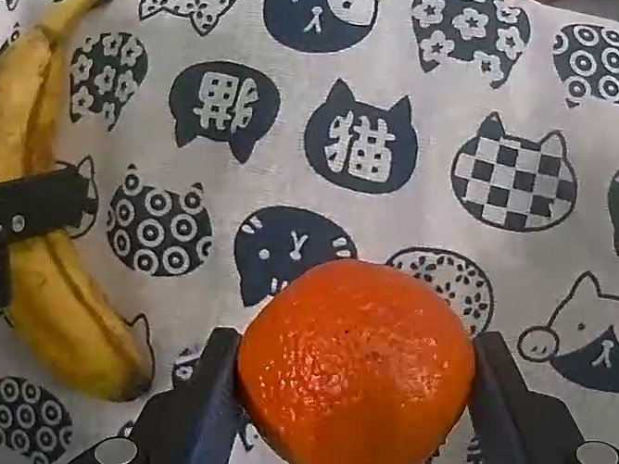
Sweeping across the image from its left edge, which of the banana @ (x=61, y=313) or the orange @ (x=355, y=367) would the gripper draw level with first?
the banana

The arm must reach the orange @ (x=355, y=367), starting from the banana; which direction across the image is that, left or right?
right

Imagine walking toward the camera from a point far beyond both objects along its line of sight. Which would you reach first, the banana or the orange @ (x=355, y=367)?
the banana

